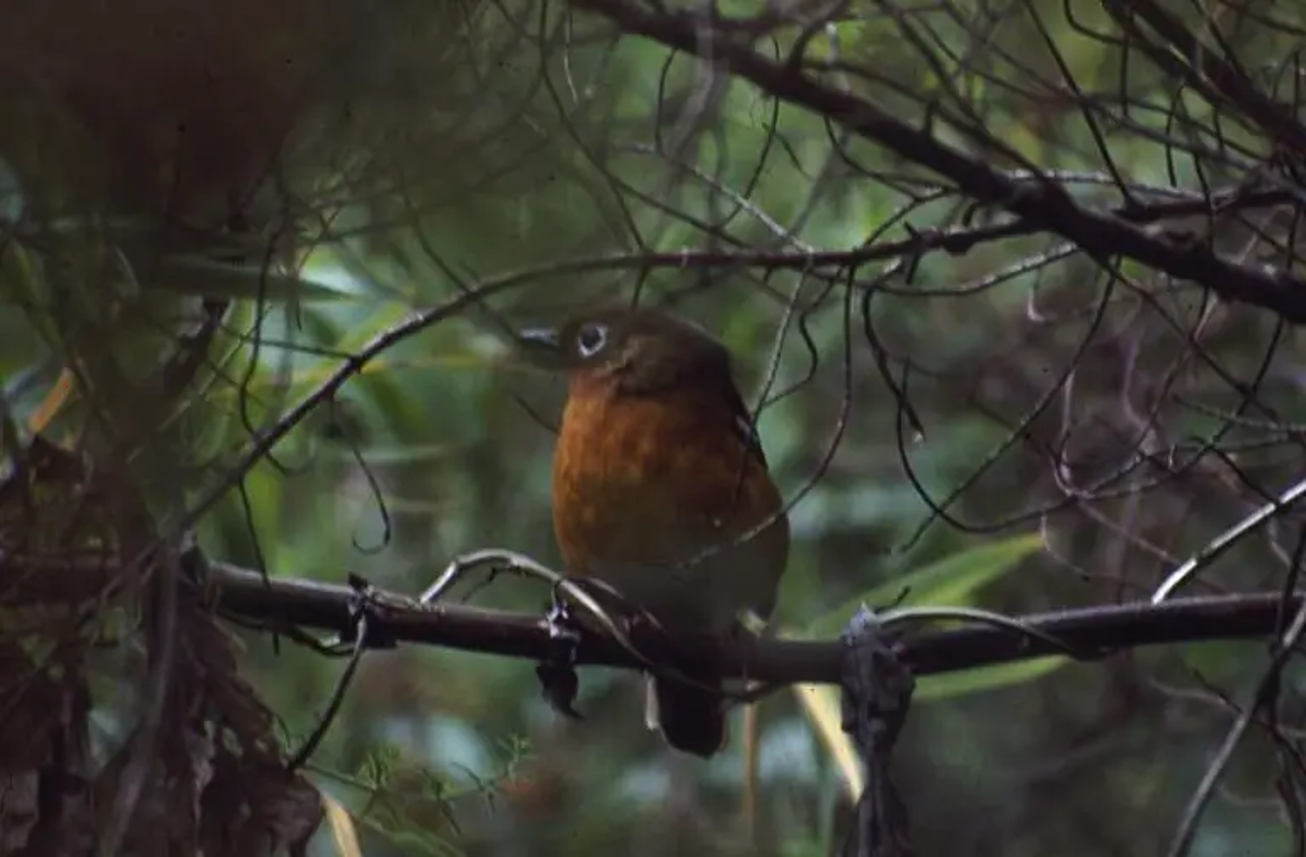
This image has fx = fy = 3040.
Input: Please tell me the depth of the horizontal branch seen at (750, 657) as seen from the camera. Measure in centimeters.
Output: 77.9
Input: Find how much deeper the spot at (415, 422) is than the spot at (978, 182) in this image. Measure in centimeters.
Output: 30.4
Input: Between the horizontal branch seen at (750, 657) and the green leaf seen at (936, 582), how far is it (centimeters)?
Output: 20.2
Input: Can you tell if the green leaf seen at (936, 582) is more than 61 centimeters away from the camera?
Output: yes
